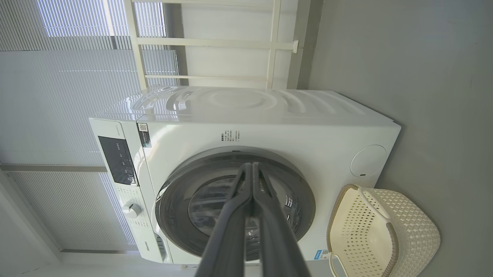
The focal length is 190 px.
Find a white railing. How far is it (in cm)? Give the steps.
Pixel: (272, 45)
Edge pixels: (131, 44), (297, 43)
Size in pixels = sqrt((297 - 131)**2 + (44 - 43)**2) = 166 px
Real size ~ 84.1 cm
Distance = focal length * real size / size in pixels = 190 * 84.1 / 166 = 96.3 cm
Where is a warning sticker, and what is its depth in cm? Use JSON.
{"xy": [322, 253], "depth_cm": 69.6}
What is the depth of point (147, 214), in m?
0.551
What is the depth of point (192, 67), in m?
1.086
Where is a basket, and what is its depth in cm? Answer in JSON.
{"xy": [382, 233], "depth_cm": 54.8}
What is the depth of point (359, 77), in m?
0.646
